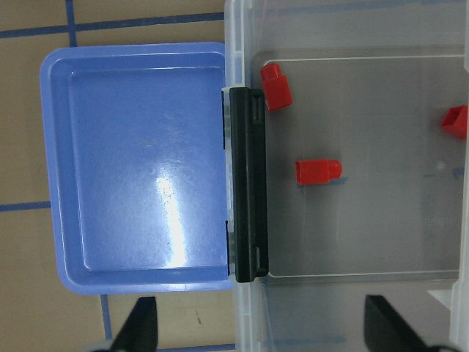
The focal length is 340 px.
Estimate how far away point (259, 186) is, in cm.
31.6
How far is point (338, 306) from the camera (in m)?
0.500
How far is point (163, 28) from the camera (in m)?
0.463
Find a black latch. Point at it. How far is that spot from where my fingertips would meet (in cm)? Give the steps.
Where the fingertips would meet: pixel (262, 299), depth ≈ 16.0 cm
Black latch: pixel (246, 100), depth ≈ 30.3 cm
Ahead = object depth − fingertip depth = 30.3 − 16.0 = 14.3 cm
Right of the fingertips ≈ -0.4 cm
Down from the fingertips ≈ -12.5 cm
Total distance = √(ahead² + right² + down²) = √(14.3² + (-0.4)² + (-12.5)²) = 19.0 cm
